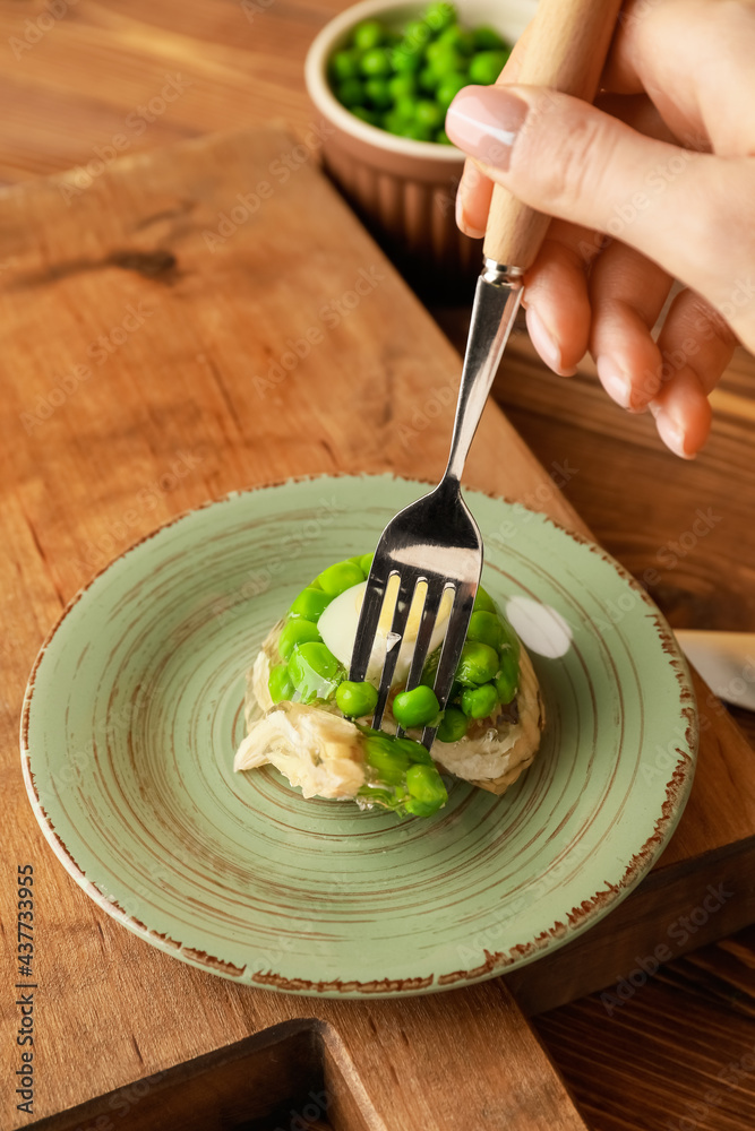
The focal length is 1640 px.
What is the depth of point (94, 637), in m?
0.498
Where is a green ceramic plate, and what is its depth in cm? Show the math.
Location: (339, 856)
Edges: (26, 739), (692, 775)
Size in the image = sqrt((692 - 26)^2 + (775 - 739)^2) = 667 px
Real size ≈ 19.0 cm
Depth = focal length * real size / size in the image = 1640 * 19.0 / 667 = 46.7 cm
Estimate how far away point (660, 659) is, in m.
0.488
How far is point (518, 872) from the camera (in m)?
0.443
